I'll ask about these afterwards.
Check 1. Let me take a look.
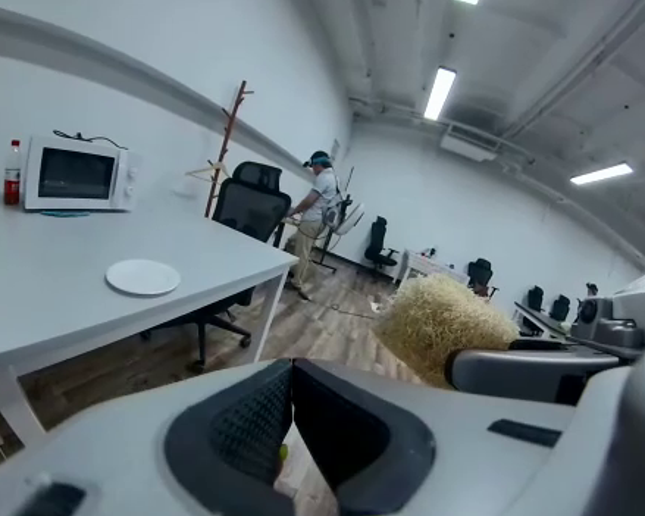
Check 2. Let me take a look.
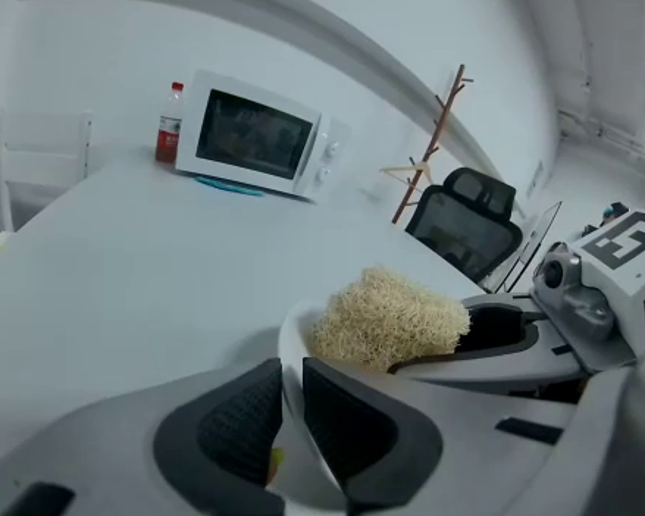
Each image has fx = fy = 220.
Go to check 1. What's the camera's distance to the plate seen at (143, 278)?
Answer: 0.36 meters
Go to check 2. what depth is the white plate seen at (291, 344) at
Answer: 0.13 meters
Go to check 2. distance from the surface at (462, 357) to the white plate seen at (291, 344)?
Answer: 0.10 meters
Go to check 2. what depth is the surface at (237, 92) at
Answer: 0.40 meters
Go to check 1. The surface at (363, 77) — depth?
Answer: 2.59 meters
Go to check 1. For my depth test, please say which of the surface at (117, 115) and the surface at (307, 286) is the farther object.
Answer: the surface at (307, 286)
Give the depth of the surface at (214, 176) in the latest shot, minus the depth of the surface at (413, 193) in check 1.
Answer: -3.58 meters
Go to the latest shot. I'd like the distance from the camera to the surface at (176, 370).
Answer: 0.12 meters
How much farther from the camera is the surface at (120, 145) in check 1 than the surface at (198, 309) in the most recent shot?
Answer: 0.66 meters
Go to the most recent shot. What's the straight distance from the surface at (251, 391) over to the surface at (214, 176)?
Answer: 0.54 meters
